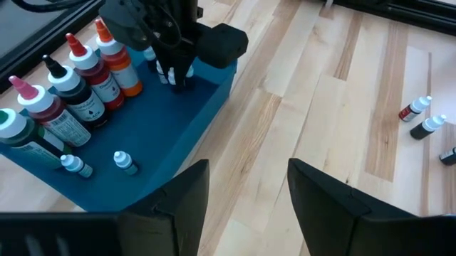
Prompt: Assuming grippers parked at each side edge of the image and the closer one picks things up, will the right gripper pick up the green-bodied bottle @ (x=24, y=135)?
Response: no

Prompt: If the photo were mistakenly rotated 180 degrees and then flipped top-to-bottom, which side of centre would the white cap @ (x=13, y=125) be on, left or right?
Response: right

